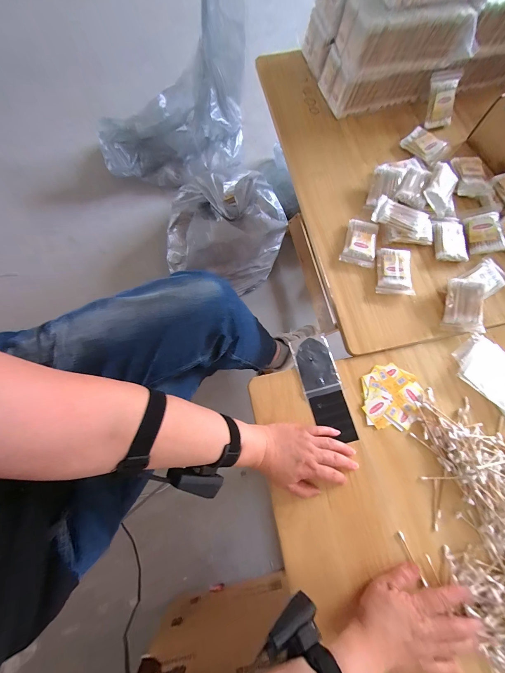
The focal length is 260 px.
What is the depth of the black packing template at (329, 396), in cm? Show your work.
Edge pixels: (309, 337), (342, 442)
True size: about 18.7 cm
Size in pixels = sqrt((342 - 309)^2 + (442 - 337)^2) = 110 px
Distance = focal length * true size / size in pixels = 260 * 18.7 / 110 = 44.2 cm
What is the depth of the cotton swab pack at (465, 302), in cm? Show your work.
Edge pixels: (462, 278), (462, 332)
True size: about 9.2 cm
Size in pixels = 332 - 278 = 54 px
Distance = focal length * true size / size in pixels = 260 * 9.2 / 54 = 44.3 cm
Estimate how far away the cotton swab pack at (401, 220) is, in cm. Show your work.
Edge pixels: (371, 214), (432, 240)
True size: about 12.5 cm
Size in pixels = sqrt((432 - 371)^2 + (240 - 214)^2) = 66 px
Distance = focal length * true size / size in pixels = 260 * 12.5 / 66 = 49.2 cm
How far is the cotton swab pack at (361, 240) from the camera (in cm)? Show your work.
Edge pixels: (366, 221), (356, 265)
True size: about 8.5 cm
Size in pixels = sqrt((366 - 356)^2 + (265 - 221)^2) = 45 px
Distance = focal length * true size / size in pixels = 260 * 8.5 / 45 = 49.1 cm
